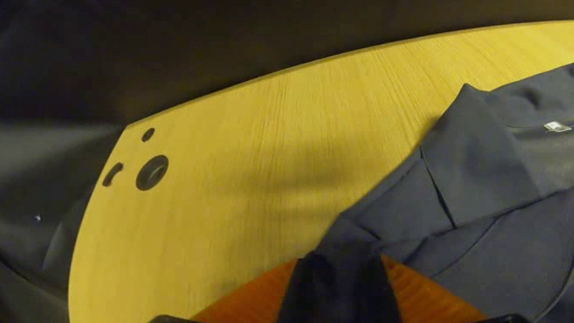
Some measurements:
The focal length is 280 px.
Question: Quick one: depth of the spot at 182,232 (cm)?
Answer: ~22.4 cm

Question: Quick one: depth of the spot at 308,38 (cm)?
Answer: ~26.8 cm

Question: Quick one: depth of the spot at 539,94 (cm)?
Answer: ~15.4 cm

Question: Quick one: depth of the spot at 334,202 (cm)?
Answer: ~19.0 cm

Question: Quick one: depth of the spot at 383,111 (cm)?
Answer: ~22.6 cm

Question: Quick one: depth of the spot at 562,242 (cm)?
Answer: ~9.5 cm

